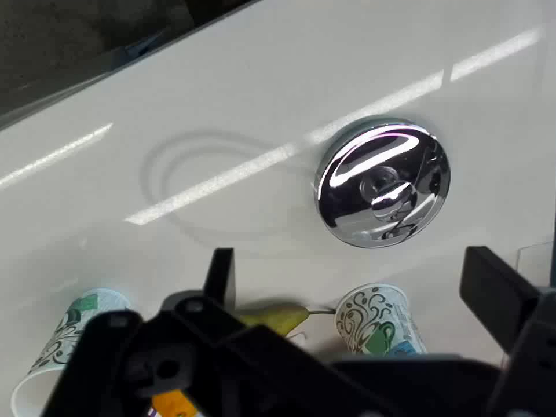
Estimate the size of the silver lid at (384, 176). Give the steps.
Real size ≈ 12.9 cm
Edges: (354, 245), (409, 122)
Size in pixels = √((409 − 354)² + (245 − 122)²) = 135 px
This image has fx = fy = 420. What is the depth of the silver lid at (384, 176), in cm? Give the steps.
Distance from the camera = focal length × real size ÷ size in pixels = 420 × 12.9 ÷ 135 = 40.1 cm
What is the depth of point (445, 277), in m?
0.470
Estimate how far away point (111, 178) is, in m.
0.374
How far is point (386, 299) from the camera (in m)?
0.443
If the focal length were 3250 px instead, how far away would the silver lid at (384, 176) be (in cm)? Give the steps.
Distance from the camera = focal length × real size ÷ size in pixels = 3250 × 12.9 ÷ 135 = 310.6 cm
